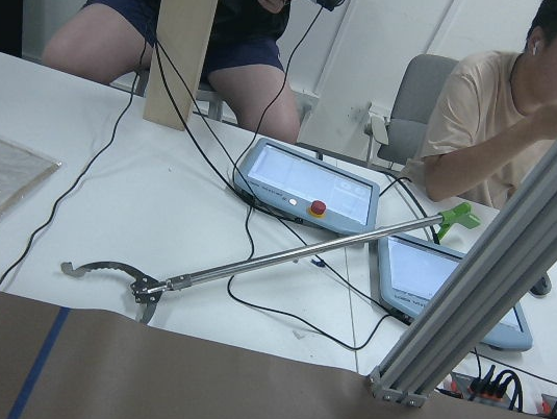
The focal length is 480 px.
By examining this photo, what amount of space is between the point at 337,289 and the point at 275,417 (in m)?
0.366

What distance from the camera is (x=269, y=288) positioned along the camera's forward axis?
2.601ft

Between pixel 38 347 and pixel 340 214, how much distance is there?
616 millimetres

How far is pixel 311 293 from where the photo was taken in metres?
0.817

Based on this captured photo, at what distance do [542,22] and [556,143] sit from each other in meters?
0.766

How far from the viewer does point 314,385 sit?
55.1 centimetres

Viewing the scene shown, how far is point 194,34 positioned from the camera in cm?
95.2

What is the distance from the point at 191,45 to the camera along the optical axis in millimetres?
963

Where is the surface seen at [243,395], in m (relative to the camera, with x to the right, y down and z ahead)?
(-0.038, 0.199, 0.512)

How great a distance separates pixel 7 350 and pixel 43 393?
58 mm

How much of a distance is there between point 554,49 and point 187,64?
744 millimetres

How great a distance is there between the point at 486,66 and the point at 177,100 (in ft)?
2.373

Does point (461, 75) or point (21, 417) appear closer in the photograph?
point (21, 417)

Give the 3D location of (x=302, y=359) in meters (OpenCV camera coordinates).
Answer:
(0.035, 0.221, 0.708)

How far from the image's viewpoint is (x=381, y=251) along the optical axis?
92.1 cm

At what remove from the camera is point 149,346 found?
1.706 feet

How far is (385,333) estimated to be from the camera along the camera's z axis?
0.801 metres

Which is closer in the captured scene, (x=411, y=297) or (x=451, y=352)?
(x=451, y=352)

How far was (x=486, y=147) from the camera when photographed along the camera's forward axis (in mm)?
1046

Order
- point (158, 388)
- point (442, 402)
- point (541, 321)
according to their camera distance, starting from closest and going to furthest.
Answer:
point (158, 388) → point (442, 402) → point (541, 321)

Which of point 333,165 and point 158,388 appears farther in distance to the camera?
point 333,165

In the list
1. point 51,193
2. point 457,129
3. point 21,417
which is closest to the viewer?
point 21,417

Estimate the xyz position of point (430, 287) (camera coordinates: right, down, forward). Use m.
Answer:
(0.280, 0.143, 0.883)
